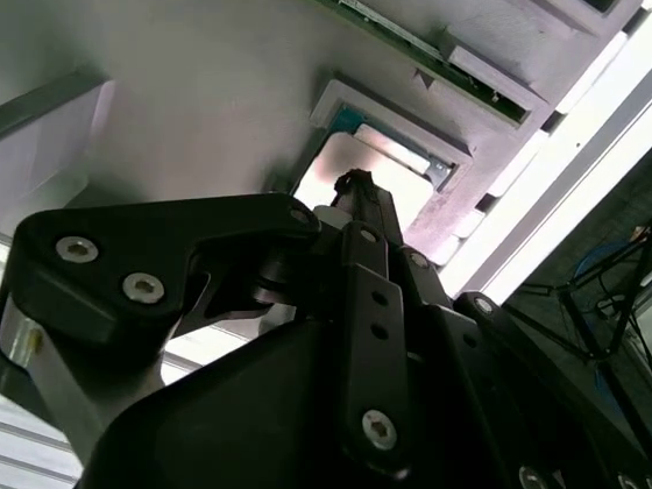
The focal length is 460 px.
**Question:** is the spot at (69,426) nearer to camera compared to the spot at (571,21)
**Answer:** Yes

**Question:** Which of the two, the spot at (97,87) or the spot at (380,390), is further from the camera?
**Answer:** The spot at (97,87)

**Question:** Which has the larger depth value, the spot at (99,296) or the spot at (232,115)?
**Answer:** The spot at (232,115)

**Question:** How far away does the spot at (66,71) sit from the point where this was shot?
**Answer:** Approximately 164 millimetres

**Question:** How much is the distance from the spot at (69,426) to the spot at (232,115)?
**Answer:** Approximately 124 millimetres

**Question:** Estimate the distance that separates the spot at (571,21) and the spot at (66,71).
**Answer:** Approximately 167 millimetres

